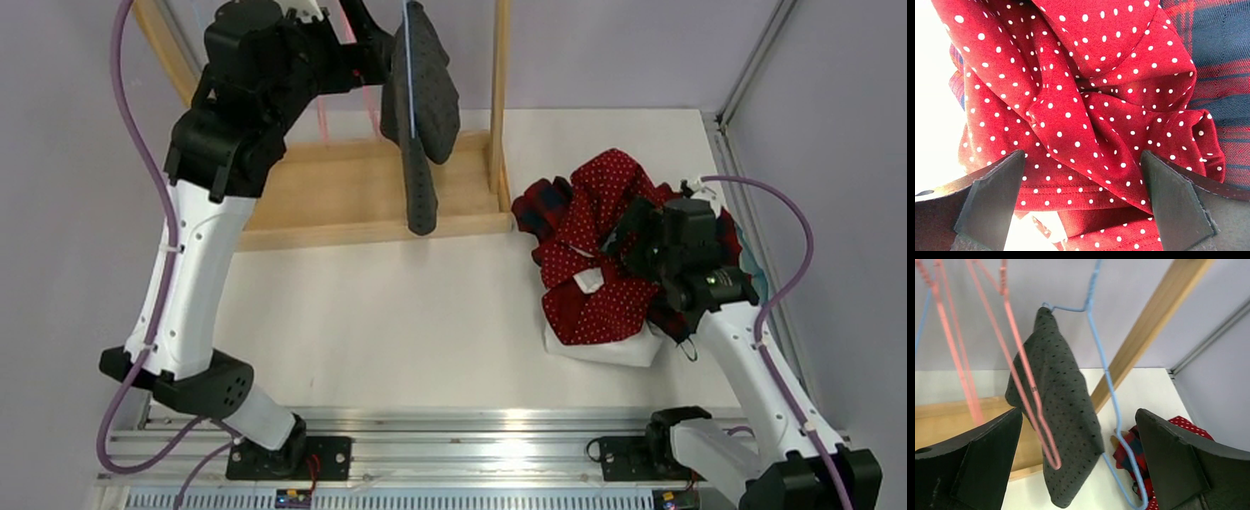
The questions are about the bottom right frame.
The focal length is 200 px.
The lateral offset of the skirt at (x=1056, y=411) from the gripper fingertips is 0.041 meters left.
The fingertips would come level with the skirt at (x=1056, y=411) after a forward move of 0.095 meters.
